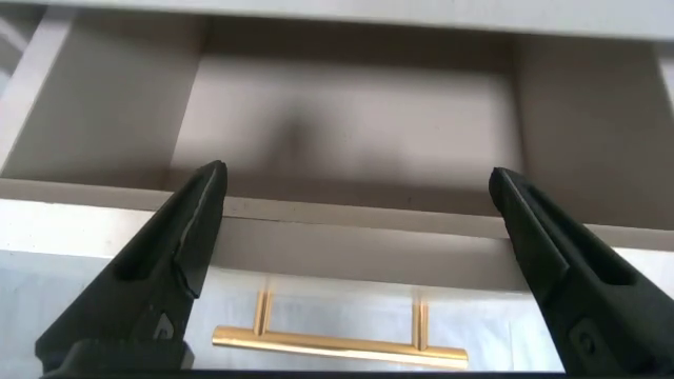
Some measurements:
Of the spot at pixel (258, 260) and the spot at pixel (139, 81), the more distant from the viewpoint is the spot at pixel (139, 81).
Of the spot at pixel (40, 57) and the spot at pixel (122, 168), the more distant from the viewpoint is the spot at pixel (122, 168).
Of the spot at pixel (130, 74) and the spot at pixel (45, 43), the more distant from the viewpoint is the spot at pixel (130, 74).
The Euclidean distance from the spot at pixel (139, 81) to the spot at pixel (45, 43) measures 0.064 m.
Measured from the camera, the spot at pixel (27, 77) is 0.180 m away.
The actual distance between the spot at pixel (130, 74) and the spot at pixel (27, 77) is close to 0.064 m.
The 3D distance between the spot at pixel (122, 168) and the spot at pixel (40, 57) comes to 0.081 m.
